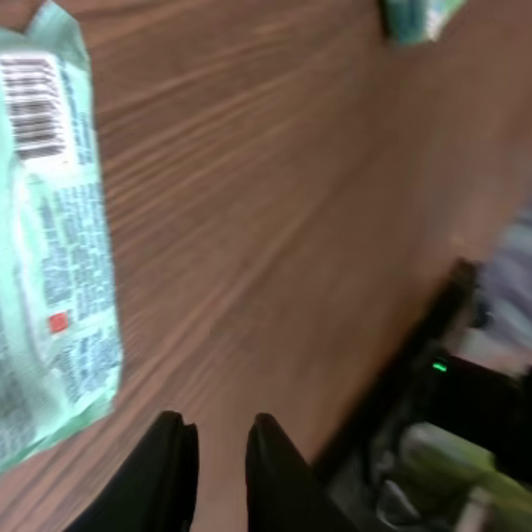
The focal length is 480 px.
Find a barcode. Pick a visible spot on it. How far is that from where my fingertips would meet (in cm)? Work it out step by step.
Where the fingertips would meet: pixel (206, 437), depth ≈ 9.5 cm
Barcode: pixel (30, 79), depth ≈ 11.5 cm
Forward = object depth - fingertip depth = 11.5 - 9.5 = 2.0 cm
Right of the fingertips ≈ -4.3 cm
Down from the fingertips ≈ -7.9 cm
Straight-line distance = √(forward² + right² + down²) = √(2.0² + (-4.3)² + (-7.9)²) = 9.2 cm
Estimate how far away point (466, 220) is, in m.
0.471
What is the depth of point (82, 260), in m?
0.138
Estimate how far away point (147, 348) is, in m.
0.199
